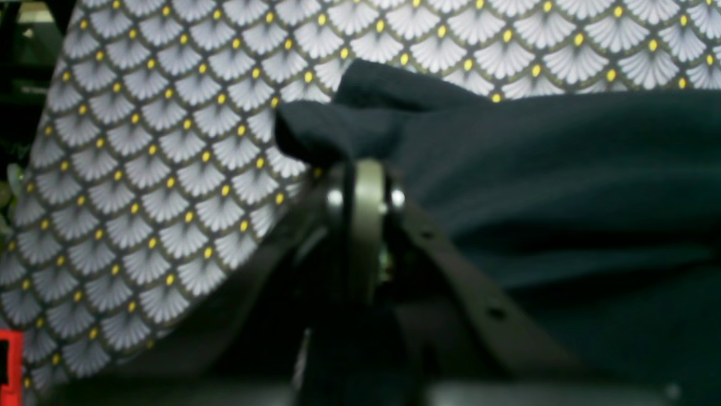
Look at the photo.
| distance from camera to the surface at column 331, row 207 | 9.7 centimetres |
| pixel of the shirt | column 337, row 126 |
